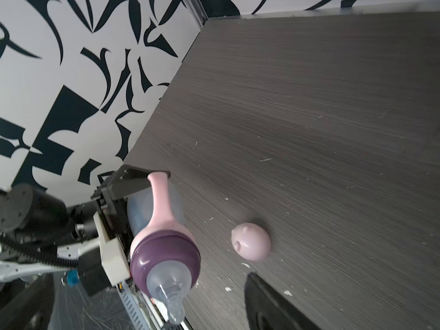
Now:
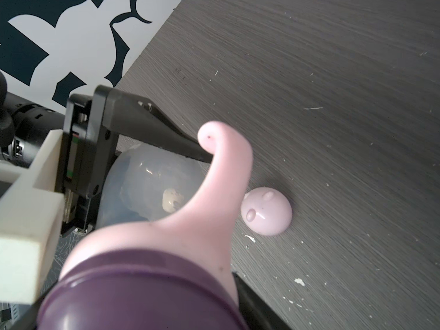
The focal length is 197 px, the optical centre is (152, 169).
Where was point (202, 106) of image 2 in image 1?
[191, 168]
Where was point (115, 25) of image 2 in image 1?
[118, 120]
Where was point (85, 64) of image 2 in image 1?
[100, 150]
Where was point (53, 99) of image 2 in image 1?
[79, 180]
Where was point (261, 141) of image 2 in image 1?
[237, 188]
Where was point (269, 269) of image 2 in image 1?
hidden
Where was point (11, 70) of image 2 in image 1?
[50, 168]
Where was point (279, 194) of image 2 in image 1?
[255, 226]
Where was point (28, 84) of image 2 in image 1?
[60, 174]
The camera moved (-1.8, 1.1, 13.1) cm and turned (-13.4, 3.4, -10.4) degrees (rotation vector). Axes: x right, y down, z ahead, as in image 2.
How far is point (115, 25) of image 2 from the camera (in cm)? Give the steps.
Same point in image 1: (118, 120)
Lens distortion: small, but non-square pixels can throw off triangulation
Depth ≈ 55.2 cm
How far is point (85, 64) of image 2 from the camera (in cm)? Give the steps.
Same point in image 1: (100, 150)
Lens distortion: small, but non-square pixels can throw off triangulation
Depth ≈ 57.9 cm
